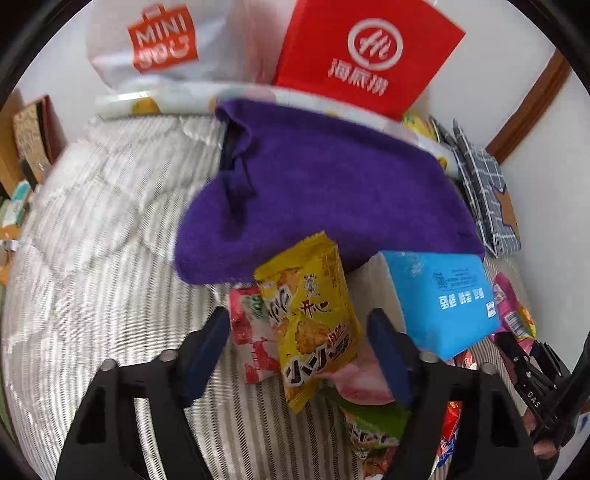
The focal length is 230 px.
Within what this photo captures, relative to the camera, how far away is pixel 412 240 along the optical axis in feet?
0.788

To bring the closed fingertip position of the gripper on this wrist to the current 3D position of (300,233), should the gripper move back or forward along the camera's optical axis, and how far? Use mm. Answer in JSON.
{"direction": "forward", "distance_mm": 63}

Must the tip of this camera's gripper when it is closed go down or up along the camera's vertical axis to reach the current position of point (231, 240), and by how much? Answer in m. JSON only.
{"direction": "up", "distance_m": 0.042}

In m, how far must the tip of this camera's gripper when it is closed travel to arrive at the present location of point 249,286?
0.043

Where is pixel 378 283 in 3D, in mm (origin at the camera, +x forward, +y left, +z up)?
(146, -53, -21)

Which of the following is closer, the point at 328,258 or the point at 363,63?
the point at 328,258

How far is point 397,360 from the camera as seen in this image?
0.239 feet

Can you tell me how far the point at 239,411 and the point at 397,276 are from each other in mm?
136

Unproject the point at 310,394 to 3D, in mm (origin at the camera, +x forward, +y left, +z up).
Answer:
(107, -6, -79)

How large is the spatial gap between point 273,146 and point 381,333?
0.224m

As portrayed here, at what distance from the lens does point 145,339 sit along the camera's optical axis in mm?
119

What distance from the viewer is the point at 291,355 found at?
10.9cm

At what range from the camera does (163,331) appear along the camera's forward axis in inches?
4.98

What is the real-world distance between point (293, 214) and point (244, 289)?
83 millimetres

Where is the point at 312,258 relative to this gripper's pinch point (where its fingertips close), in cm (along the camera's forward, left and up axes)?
(-2.1, -0.6, 3.1)

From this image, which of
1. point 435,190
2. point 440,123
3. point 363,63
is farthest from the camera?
point 440,123

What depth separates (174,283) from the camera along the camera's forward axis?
0.144 metres

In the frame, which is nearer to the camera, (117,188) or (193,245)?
(193,245)

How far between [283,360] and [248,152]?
19.6 centimetres

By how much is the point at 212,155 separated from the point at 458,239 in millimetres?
335

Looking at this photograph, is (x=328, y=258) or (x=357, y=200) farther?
(x=357, y=200)

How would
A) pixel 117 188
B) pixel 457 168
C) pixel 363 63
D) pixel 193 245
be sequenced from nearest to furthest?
1. pixel 193 245
2. pixel 117 188
3. pixel 363 63
4. pixel 457 168

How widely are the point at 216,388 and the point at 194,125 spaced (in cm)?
28.0

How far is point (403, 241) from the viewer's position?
233mm

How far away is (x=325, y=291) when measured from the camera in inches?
4.16

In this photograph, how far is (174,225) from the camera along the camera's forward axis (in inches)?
6.50

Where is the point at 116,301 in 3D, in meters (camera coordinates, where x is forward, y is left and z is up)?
(0.121, 0.132, -0.036)
